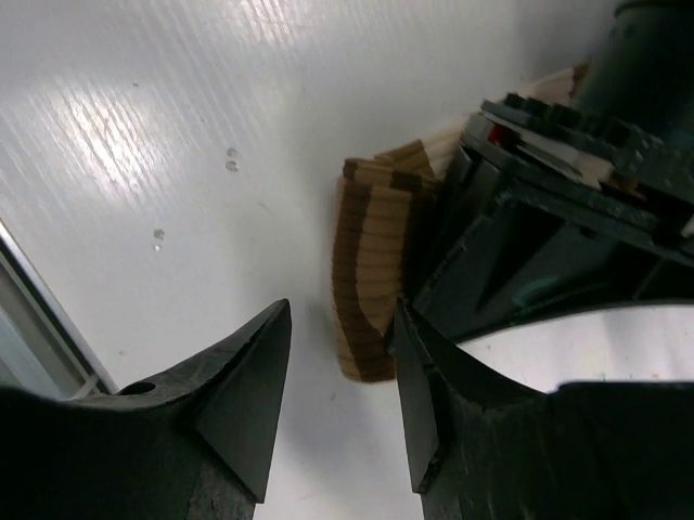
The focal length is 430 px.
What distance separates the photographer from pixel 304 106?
17.0 centimetres

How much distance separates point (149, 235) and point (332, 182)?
7.6 centimetres

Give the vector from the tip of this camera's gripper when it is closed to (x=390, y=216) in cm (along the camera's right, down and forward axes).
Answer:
(1.8, -3.3, 0.4)

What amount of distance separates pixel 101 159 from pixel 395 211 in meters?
0.110

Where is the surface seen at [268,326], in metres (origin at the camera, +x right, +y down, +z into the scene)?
(-0.024, 0.019, 0.115)

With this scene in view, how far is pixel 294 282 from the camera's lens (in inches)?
7.25

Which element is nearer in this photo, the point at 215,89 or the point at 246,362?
the point at 246,362

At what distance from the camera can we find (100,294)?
16.6cm

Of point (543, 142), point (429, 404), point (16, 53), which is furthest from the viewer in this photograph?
point (16, 53)

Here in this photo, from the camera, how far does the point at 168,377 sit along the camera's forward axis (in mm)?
83

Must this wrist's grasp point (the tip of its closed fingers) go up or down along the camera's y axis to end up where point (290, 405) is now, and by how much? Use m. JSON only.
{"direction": "down", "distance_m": 0.050}

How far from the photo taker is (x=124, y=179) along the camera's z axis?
160mm

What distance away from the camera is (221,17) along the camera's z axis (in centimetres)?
15.7

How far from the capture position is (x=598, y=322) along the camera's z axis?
0.230 m

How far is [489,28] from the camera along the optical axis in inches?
7.17

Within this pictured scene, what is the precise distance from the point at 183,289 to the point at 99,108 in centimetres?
7.4

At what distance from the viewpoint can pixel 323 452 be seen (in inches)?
8.07

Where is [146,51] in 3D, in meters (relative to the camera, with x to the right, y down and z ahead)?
(-0.076, -0.075, 0.153)

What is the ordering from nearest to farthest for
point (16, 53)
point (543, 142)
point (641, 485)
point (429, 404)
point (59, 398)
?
point (641, 485), point (429, 404), point (543, 142), point (16, 53), point (59, 398)

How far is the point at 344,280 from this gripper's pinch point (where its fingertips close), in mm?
16

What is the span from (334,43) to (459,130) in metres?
0.065

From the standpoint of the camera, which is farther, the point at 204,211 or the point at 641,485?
the point at 204,211

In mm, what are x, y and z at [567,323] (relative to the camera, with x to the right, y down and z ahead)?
(112, 35, 225)

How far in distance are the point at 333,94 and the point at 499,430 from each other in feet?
0.506

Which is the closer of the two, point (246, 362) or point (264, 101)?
point (246, 362)

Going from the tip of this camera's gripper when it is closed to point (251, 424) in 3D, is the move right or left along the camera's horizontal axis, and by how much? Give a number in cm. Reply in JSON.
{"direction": "left", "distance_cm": 1.8}
